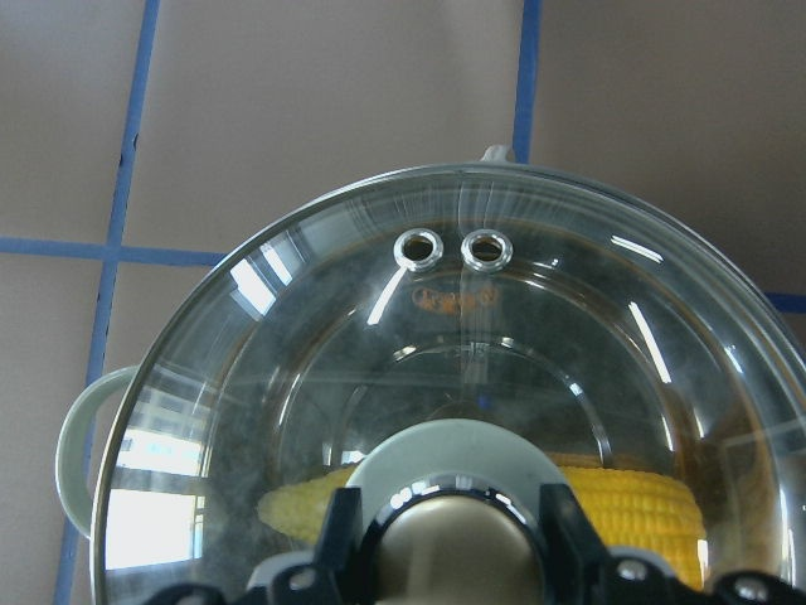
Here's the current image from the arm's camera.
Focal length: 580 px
fingertips → the pot near <527, 301>: 9 centimeters
sideways offset of the corn near <639, 509> from fingertips: 7 centimeters to the right
forward TCP travel left to the corn near <639, 509>: 4 centimeters
